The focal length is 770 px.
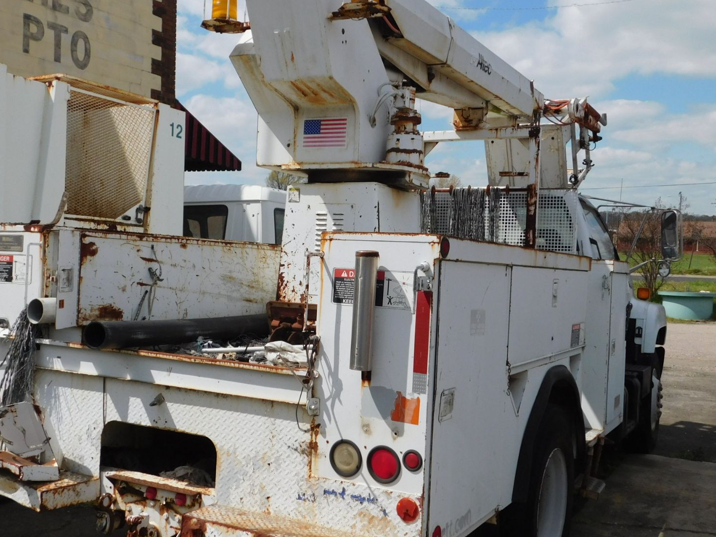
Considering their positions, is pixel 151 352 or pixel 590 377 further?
pixel 590 377

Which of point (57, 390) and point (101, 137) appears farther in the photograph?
point (101, 137)

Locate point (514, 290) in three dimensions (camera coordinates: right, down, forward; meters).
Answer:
(0.70, 0.10, 3.45)

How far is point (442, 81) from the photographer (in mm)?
5292

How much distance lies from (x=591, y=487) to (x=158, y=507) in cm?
302

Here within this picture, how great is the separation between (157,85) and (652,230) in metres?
11.8

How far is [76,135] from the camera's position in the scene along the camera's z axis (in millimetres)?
6232

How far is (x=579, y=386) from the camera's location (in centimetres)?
486

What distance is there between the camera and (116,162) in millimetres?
6537

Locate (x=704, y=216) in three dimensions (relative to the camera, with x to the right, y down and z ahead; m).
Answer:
(27.97, -4.19, 62.08)

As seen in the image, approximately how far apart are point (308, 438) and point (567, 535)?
6.92ft

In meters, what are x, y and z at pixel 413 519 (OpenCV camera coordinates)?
(0.20, 0.89, 2.72)

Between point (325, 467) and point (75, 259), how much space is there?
166cm

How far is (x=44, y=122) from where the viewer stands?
5798mm

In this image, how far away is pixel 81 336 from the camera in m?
3.68

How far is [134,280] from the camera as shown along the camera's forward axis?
13.3 feet

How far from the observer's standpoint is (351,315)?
285 centimetres

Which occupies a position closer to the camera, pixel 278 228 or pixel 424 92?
pixel 424 92

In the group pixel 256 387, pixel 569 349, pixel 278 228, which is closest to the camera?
pixel 256 387

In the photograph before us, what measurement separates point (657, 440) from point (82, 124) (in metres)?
6.29

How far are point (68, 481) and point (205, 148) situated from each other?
870 centimetres

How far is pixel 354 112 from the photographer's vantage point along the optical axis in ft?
14.5

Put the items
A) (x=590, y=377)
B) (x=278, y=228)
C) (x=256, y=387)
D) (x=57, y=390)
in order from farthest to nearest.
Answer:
(x=278, y=228) → (x=590, y=377) → (x=57, y=390) → (x=256, y=387)
